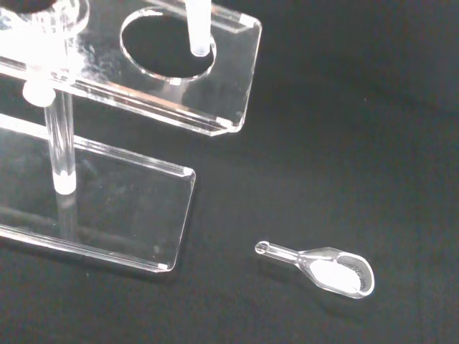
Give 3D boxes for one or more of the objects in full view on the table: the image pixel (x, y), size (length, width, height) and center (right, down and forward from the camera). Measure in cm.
clear glass scoop: [330, 269], [10.4, 3.0, 2.4], [7.4, 8.0, 37.0] cm

